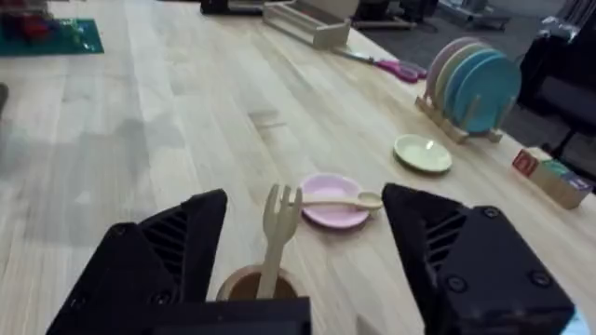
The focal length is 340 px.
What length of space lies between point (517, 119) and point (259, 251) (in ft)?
9.691

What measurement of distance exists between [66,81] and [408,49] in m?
3.584

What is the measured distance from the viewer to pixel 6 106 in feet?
1.360

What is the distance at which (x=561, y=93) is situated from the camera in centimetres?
169.0

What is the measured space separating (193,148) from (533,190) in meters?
0.442

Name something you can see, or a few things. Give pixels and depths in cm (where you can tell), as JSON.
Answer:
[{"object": "fork", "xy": [277, 228]}, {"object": "container", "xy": [251, 281], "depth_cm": 22.7}, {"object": "plate", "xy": [331, 213], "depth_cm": 34.8}]

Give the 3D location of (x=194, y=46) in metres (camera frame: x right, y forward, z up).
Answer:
(-0.208, 0.654, 0.224)

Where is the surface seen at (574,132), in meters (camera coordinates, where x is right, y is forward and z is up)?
(1.435, 1.791, 0.156)

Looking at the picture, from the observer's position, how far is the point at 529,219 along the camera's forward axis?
1.317 feet

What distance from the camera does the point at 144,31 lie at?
674 millimetres

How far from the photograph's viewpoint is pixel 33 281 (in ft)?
0.834

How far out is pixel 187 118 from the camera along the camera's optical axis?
456 mm

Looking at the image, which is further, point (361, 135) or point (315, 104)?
point (315, 104)

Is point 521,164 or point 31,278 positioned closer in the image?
point 31,278

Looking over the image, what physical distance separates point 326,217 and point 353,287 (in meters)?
0.074

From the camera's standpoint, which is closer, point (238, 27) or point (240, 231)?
point (240, 231)

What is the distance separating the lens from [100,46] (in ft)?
1.895

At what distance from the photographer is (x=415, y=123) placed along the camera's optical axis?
1.798 feet
